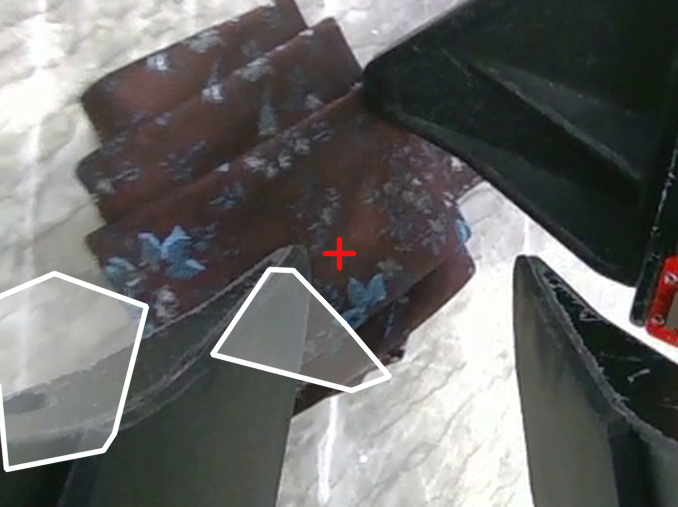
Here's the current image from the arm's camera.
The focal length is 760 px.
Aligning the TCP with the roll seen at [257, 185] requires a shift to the left.
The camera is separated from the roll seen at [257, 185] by 17 cm.
